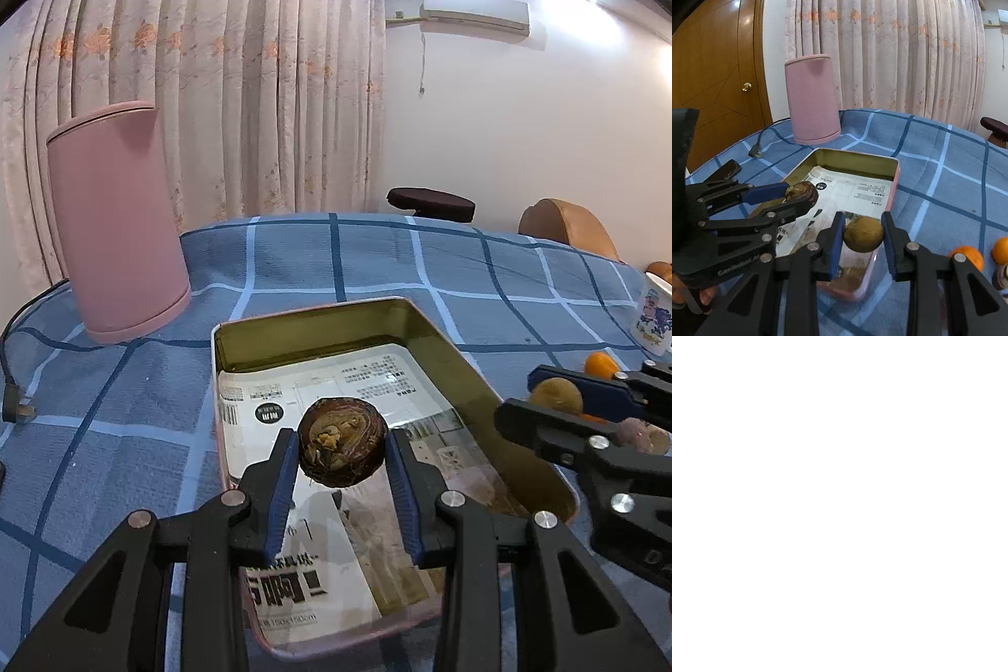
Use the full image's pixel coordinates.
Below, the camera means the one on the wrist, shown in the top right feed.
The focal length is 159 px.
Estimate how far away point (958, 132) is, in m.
0.32
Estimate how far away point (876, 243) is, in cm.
9.7
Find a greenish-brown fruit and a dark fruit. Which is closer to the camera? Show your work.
Greenish-brown fruit: pixel (864, 234), depth ≈ 9.5 cm
Dark fruit: pixel (803, 194), depth ≈ 15.7 cm
Depths: 9.5 < 15.7
Closer to the camera: greenish-brown fruit
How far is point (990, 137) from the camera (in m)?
1.48
